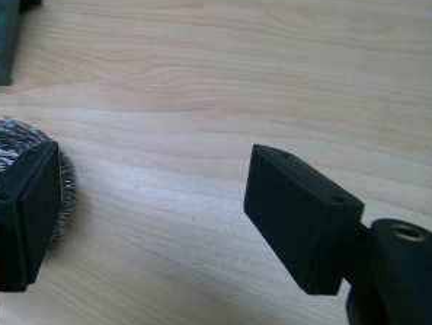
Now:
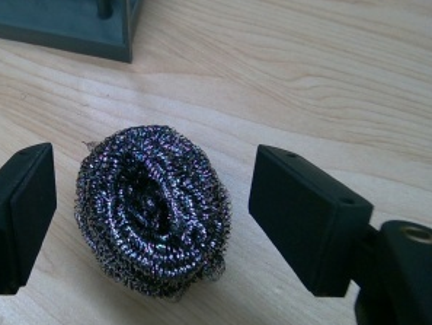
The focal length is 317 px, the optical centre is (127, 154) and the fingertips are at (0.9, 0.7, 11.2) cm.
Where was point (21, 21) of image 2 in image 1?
out of view
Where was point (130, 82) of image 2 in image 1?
[10, 100]
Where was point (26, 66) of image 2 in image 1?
out of view
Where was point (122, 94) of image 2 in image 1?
[5, 110]
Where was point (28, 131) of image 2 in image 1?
out of view
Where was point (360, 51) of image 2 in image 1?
[195, 41]
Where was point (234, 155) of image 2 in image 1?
[96, 139]
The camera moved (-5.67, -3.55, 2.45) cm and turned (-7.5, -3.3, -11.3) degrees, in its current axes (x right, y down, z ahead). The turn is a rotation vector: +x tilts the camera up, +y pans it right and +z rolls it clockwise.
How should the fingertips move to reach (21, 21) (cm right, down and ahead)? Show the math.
In image 1: out of view, so can't triangulate
Estimated depth ≈ 19.3 cm
Right of the camera = (x - centre x) × depth / focal length = (21 - 127) × 19.3 / 317 = -6.5 cm
Down from the camera = (y - centre y) × depth / focal length = (21 - 154) × 19.3 / 317 = -8.1 cm
Offset = (right, down, depth) - fingertips = (-6.5, -8.1, 19.3) - (0.9, 0.7, 11.2) = (-7.4, -8.8, 8.1) cm
Would the fingertips close on that exact spot? no
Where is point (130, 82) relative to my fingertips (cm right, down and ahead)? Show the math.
In image 1: (10, 100)
Lens distortion: small
With the camera's turn undone = (10, 100) rotated by (7.5, 3.3, 11.3) degrees = (44, 37)
Parallax in x = 44 - 130 = -86 px
Pixels from centre = 44 - 127 = -83 px
Depth = (focal length × move right - pixels from centre × move ahead) / parallax = (317 × (-5.67) - (-83) × 2.45) / (-86) = (-1797.39 - (-203.35)) / (-86) = -1594.04 / (-86) = 18.5 cm
Right of the camera = (x - centre x) × depth / focal length = (130 - 127) × 18.5 / 317 = 0.2 cm
Down from the camera = (y - centre y) × depth / focal length = (82 - 154) × 18.5 / 317 = -4.2 cm
Offset = (right, down, depth) - fingertips = (0.2, -4.2, 18.5) - (0.9, 0.7, 11.2) = (-0.7, -4.9, 7.3) cm
Would the fingertips close on that exact spot? no
